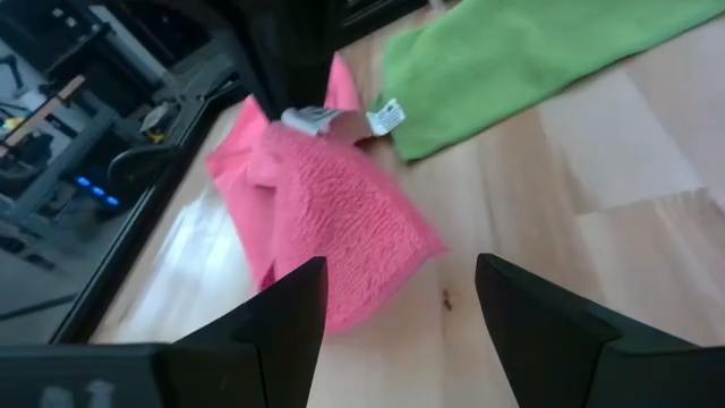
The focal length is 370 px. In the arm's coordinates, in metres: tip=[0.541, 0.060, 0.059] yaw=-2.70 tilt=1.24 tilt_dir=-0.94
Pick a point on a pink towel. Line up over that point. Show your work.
Pink towel: at (315, 204)
Going straight down, the gripper lands at: (463, 351)
Error right in the picture ≈ -0.026 m
Error up in the picture ≈ 0.033 m
Picture right, in the arm's axes = (cos(yaw), sin(yaw)) = (cos(-2.70), sin(-2.70)) = (-0.904, -0.427)
Picture up, in the arm's axes = (-sin(yaw), cos(yaw)) = (0.427, -0.904)
Move = error right × picture right + error up × picture up = -0.026 × (-0.904, -0.427) + 0.033 × (0.427, -0.904) = (0.038, -0.019) m
Target = tip + move = (0.541, 0.060) + (0.038, -0.019) = (0.579, 0.041) m
Distance to move = √(0.038² + (-0.019)²) = 0.042 m
Already lined up (within 0.02 m)? 0.042 ≥ 0.02, so no
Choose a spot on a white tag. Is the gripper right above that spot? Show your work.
White tag: at (383, 120)
Going straight down, the gripper lands at: (463, 351)
Error right in the picture ≈ -0.017 m
Error up in the picture ≈ 0.161 m
Picture right, in the arm's axes = (cos(yaw), sin(yaw)) = (cos(-2.70), sin(-2.70)) = (-0.904, -0.427)
Picture up, in the arm's axes = (-sin(yaw), cos(yaw)) = (0.427, -0.904)
Move = error right × picture right + error up × picture up = -0.017 × (-0.904, -0.427) + 0.161 × (0.427, -0.904) = (0.084, -0.138) m
Target = tip + move = (0.541, 0.060) + (0.084, -0.138) = (0.625, -0.078) m
Distance to move = √(0.084² + (-0.138)²) = 0.162 m
Lined up (within 0.02 m)? 0.162 ≥ 0.02, so no
